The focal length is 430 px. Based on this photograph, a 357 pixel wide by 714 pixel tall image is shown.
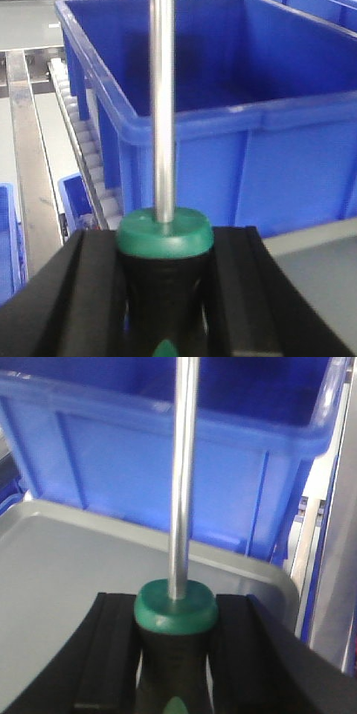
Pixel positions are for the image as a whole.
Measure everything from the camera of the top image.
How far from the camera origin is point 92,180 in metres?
0.594

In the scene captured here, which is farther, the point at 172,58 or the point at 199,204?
the point at 199,204

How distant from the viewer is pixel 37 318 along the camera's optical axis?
3.04 inches

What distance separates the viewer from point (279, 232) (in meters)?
0.469

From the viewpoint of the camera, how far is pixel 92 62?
1.443 ft

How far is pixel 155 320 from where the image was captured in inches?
4.12

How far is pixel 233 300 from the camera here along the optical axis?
8.9cm

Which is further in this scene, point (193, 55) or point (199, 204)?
point (193, 55)

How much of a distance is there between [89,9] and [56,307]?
69.4cm

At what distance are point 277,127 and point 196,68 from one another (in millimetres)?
496

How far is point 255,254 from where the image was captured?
0.347 feet

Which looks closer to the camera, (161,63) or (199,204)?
(161,63)

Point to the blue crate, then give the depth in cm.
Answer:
[261,90], 76.7 cm

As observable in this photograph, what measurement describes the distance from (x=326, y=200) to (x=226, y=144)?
16.0cm

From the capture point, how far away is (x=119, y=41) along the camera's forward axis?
0.737 meters

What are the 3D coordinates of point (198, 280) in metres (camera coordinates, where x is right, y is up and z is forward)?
(0.005, -0.025, 0.106)

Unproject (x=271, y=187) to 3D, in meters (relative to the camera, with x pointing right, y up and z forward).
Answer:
(0.091, -0.009, 0.425)

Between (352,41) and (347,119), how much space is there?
0.635ft
